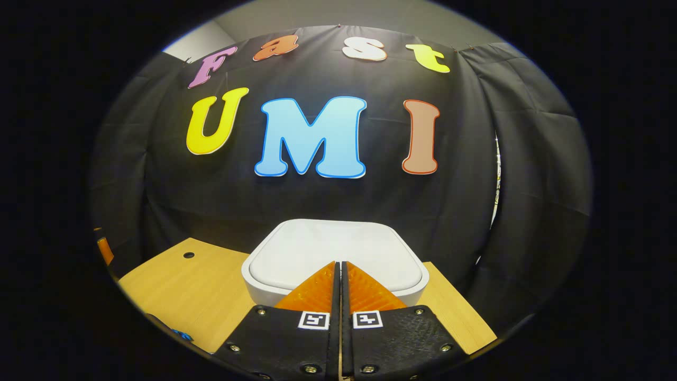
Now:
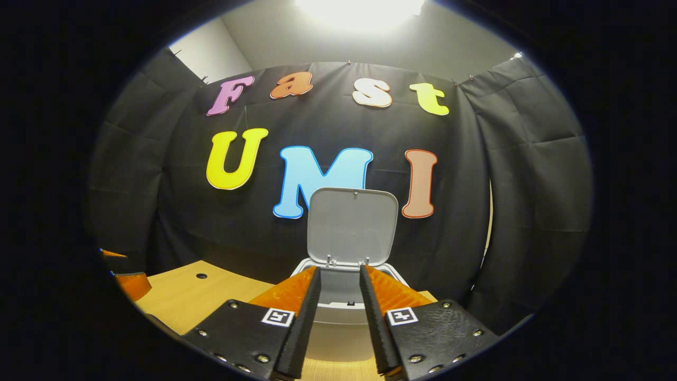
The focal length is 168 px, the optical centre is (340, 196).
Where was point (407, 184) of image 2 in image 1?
[407, 135]
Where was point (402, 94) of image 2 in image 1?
[398, 51]
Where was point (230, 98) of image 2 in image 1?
[212, 68]
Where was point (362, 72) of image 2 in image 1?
[353, 33]
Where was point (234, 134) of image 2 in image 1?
[213, 98]
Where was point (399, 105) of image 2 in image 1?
[395, 59]
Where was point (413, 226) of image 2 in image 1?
[414, 184]
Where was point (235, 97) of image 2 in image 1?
[216, 67]
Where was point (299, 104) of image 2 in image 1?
[283, 62]
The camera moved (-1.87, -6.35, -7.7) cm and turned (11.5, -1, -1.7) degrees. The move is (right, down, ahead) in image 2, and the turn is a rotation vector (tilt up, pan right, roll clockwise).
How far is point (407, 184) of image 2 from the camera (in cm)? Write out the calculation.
In image 1: (407, 135)
Lens distortion: too large to triangulate
Depth by eye ≈ 59.9 cm
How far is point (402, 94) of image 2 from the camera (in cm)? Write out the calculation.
In image 1: (398, 51)
Lens distortion: too large to triangulate
Depth by eye ≈ 63.5 cm
